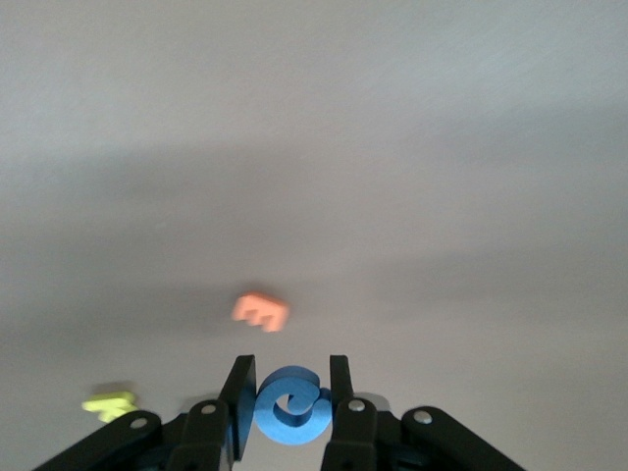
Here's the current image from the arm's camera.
the blue holed letter width across (cm): 3
depth at the blue holed letter (cm): 15
